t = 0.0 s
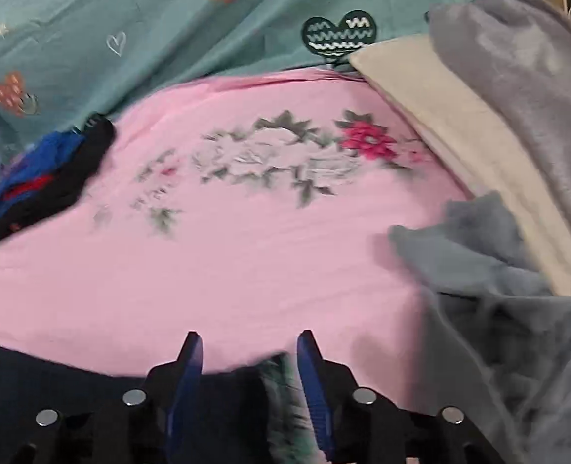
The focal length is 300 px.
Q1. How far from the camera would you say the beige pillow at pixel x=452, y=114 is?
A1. 0.256 m

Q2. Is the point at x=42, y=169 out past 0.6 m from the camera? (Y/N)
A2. N

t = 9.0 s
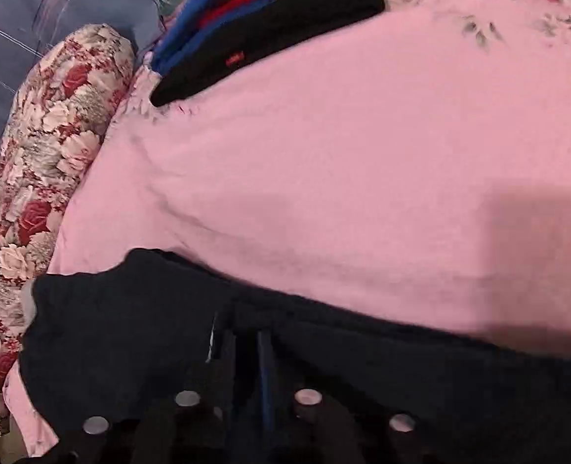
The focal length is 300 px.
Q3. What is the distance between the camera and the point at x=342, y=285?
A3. 0.122 m

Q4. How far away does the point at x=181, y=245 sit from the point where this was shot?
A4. 0.193 m

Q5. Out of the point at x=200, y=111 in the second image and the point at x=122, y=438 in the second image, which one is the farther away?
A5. the point at x=200, y=111 in the second image

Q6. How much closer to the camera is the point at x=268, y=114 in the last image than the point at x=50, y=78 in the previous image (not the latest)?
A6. 0.250 m

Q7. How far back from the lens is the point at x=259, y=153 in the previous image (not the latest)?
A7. 0.364 m

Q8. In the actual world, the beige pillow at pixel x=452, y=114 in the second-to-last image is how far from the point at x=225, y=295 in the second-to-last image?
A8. 0.277 m

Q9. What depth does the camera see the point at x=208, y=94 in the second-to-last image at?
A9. 0.503 m

